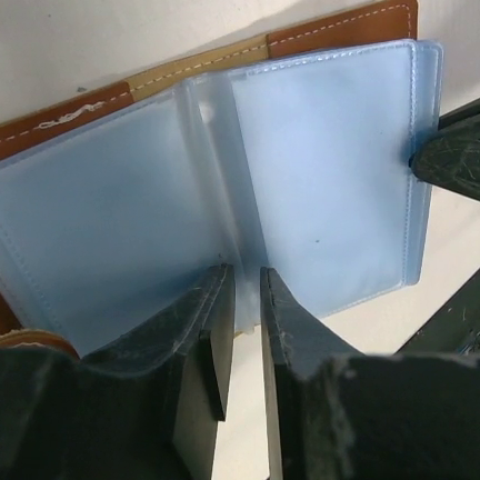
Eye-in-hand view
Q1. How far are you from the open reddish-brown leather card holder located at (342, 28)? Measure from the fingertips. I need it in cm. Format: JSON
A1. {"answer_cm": 8.8}

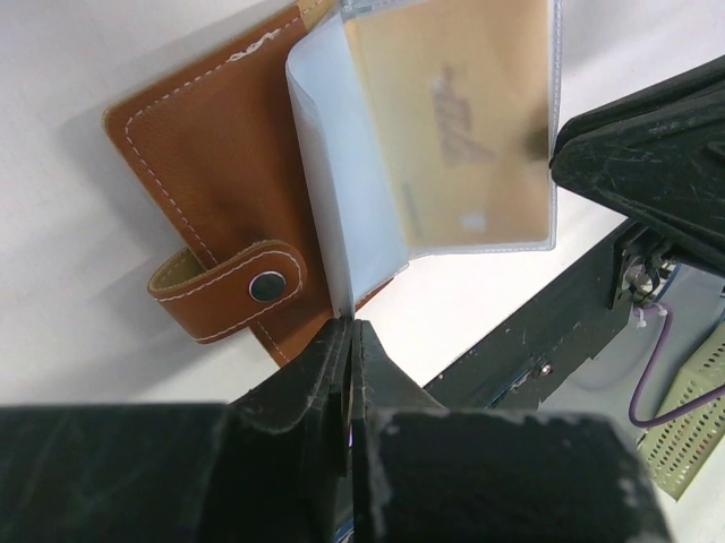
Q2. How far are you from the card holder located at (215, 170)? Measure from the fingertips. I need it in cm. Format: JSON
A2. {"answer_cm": 6.6}

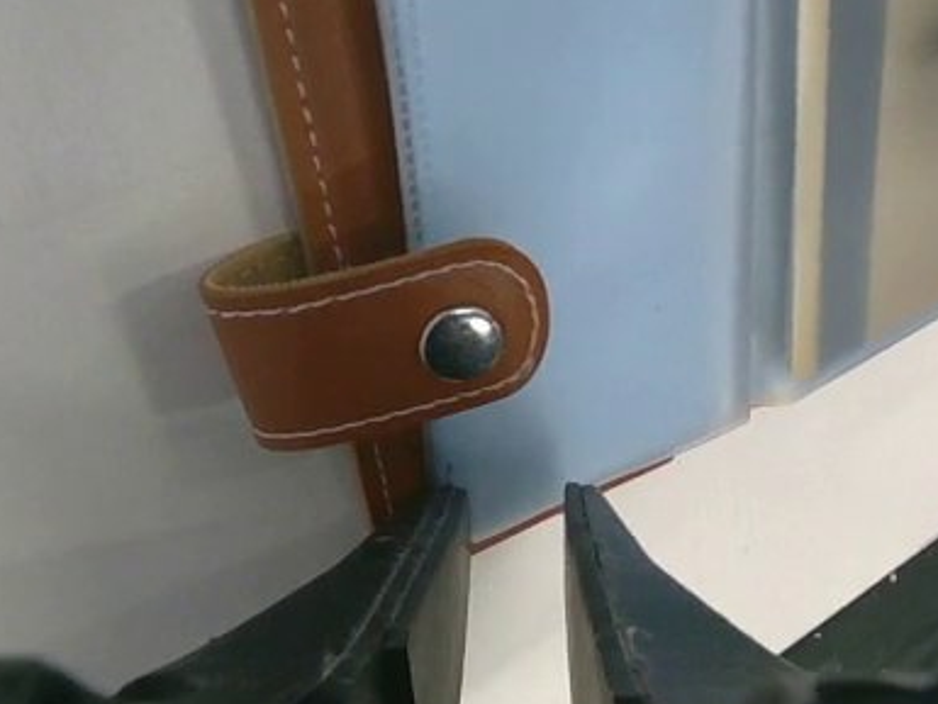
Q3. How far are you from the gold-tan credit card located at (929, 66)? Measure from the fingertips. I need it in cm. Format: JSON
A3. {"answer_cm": 10.3}

